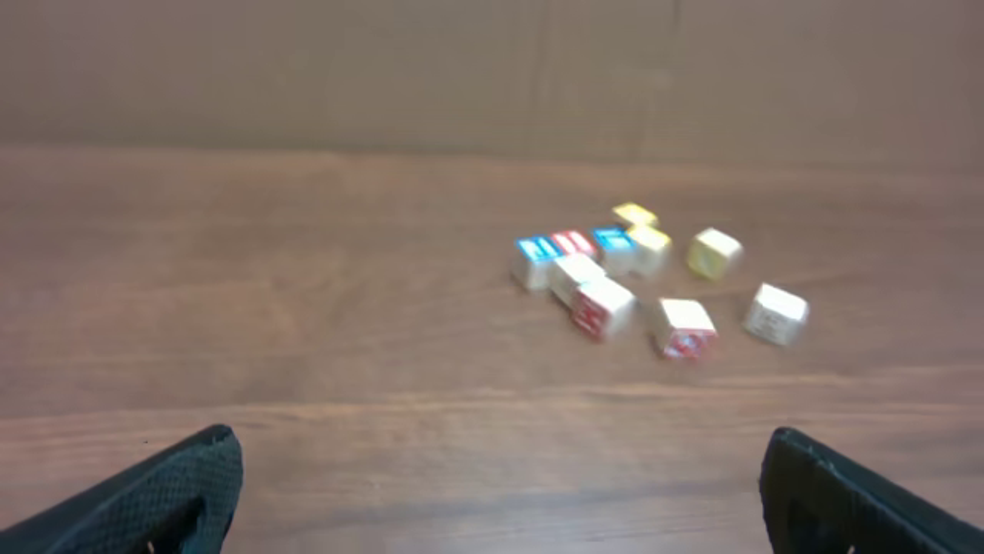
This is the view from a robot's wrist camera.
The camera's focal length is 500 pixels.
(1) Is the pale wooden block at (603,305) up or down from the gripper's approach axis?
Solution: The gripper should go down.
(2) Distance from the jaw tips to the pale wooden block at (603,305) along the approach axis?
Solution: 24.1 cm forward.
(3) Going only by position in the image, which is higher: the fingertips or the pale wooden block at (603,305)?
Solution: In the image, the pale wooden block at (603,305) appears higher than the fingertips.
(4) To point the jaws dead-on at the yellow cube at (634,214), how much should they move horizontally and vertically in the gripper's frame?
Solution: It's 13.2 cm right and 8.1 cm down.
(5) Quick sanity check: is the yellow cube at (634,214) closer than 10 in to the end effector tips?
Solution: no
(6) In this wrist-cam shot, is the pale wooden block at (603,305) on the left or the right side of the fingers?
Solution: I'm going with right.
